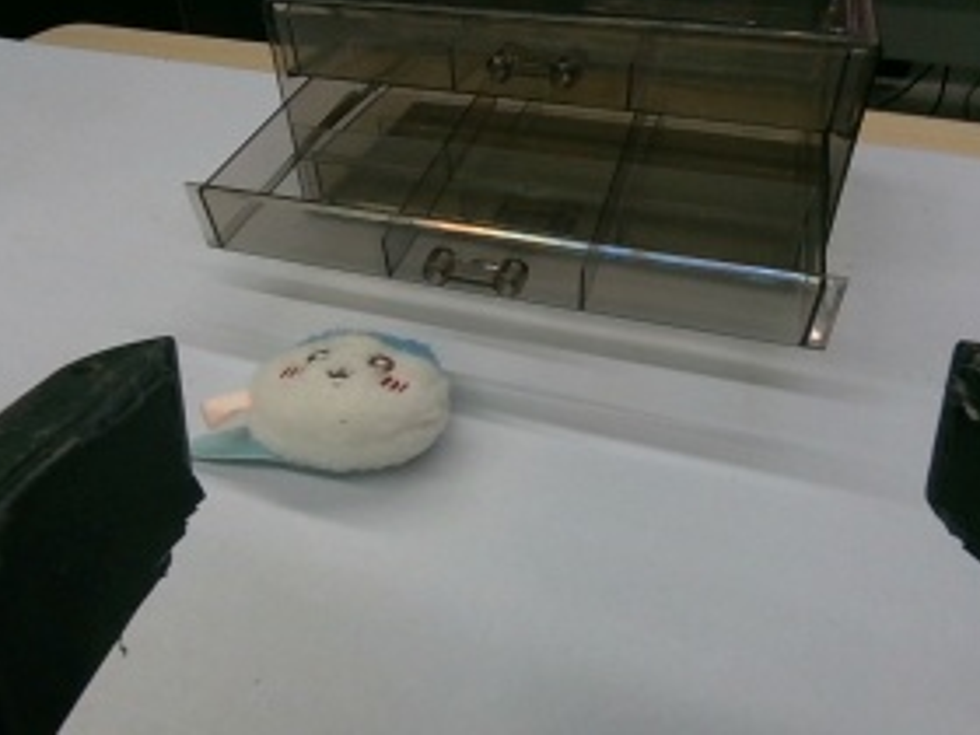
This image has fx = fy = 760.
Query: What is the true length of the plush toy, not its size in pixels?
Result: 3.1 inches
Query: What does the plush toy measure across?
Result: 1.8 inches
